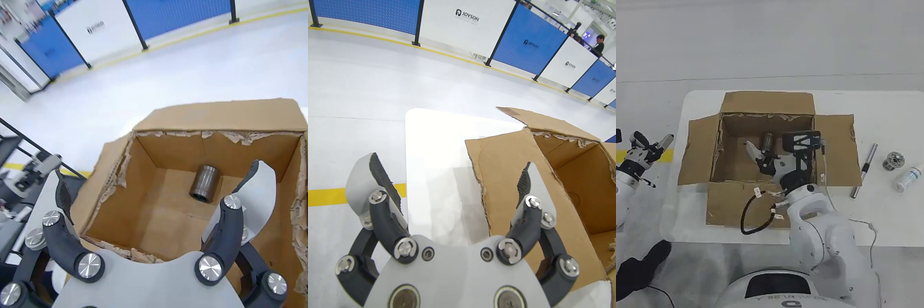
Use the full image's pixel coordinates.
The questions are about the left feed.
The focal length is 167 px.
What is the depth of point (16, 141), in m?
0.97
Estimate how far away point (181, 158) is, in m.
0.40
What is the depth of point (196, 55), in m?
2.08
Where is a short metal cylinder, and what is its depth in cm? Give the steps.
Location: (204, 181)
Edge pixels: (199, 201), (211, 165)
Span in pixels = √((211 - 199)² + (201 - 165)²) = 38 px
Actual span ≈ 8.4 cm
Depth = focal length · actual span / span in pixels = 167 · 8.4 / 38 = 36.9 cm
